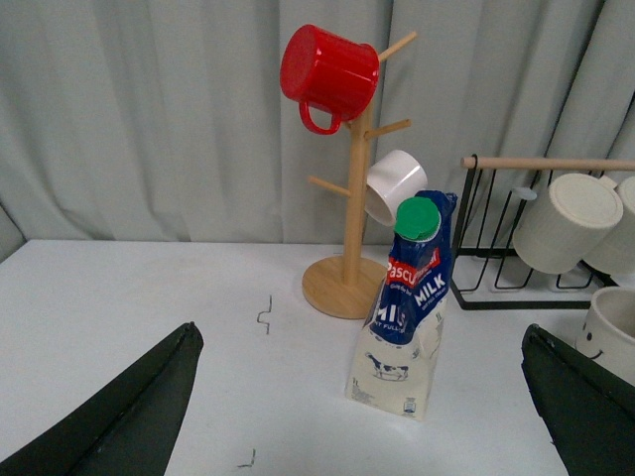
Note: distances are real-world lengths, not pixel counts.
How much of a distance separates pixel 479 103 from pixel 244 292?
1.267ft

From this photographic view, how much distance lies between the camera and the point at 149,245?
0.611 meters

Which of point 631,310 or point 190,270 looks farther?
point 190,270

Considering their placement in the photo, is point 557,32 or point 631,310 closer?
point 631,310

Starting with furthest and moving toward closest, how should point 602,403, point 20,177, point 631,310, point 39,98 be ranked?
point 20,177
point 39,98
point 631,310
point 602,403

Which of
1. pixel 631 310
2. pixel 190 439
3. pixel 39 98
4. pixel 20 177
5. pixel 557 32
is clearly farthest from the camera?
pixel 20 177

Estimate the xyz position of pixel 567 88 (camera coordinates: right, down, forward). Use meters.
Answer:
(0.315, -0.196, 0.495)

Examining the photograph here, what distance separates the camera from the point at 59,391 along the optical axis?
0.382 metres

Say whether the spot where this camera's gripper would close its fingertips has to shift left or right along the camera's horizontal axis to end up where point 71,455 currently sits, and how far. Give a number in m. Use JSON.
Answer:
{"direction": "left", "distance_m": 0.046}

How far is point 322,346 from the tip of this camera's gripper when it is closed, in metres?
0.355

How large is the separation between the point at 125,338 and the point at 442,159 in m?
0.449

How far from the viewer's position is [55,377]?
0.396 m

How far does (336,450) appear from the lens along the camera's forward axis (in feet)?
1.112

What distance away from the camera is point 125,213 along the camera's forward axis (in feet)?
1.903

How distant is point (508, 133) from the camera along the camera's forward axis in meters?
0.510

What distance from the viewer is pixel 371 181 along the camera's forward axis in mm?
459

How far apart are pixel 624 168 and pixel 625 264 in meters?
0.118

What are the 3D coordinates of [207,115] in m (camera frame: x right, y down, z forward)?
(-0.135, -0.159, 0.488)

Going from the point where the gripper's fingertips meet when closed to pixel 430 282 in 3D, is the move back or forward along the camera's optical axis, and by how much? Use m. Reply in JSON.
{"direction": "forward", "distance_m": 0.206}

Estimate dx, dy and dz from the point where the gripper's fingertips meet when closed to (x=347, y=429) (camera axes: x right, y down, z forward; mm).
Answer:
(19, 146, 254)

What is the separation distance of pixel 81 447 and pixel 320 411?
33.8 cm

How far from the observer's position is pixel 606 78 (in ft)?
1.550

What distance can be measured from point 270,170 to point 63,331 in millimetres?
316

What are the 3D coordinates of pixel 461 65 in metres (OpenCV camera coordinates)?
(0.168, -0.207, 0.457)

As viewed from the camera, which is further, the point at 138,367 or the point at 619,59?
the point at 619,59

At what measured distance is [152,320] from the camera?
47.0cm

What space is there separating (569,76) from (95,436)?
0.596m
